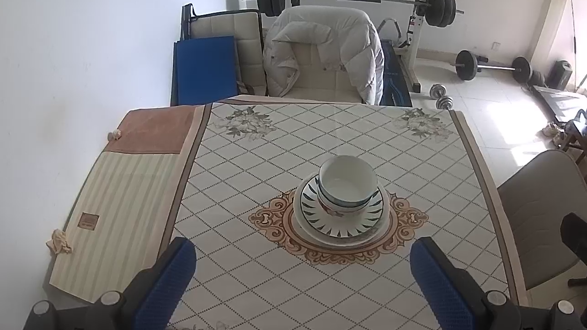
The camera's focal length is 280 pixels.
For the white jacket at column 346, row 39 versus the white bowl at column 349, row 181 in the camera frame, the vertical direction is up.
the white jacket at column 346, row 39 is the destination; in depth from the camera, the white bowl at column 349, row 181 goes farther
